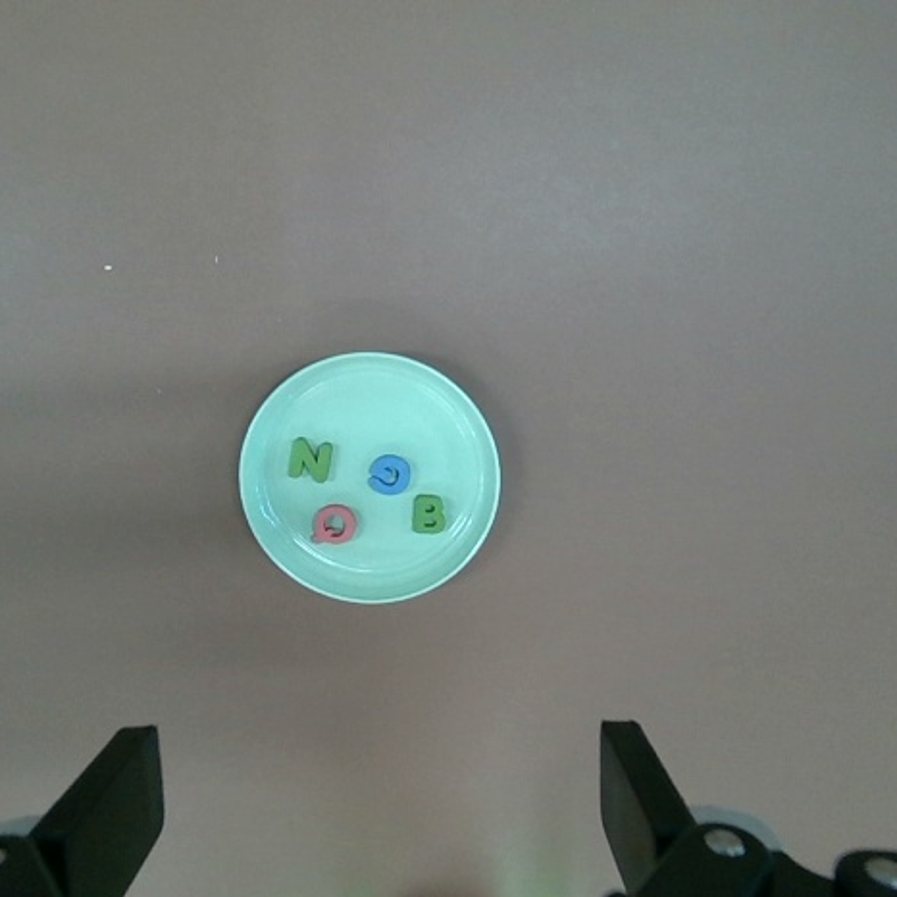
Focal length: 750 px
How far should the end effector advance along its axis to be level with the mint green plate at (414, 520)?
Options: 42.7 cm | 25.3 cm
Answer:
42.7 cm
Camera frame question: should the TCP go up or down to point at the green letter at (303, 461)?
Options: up | down
Answer:
up
Along the gripper's pointing direction, would the green letter at (303, 461) lie beyond a 20 cm advance?
Options: Yes | No
Answer:
Yes
Side of the green letter at (303, 461) with respect to the end effector: left or right?
Options: right | left
Answer:
left
lateral offset of the mint green plate from the gripper fingers?
Answer:
Right 0.3 cm
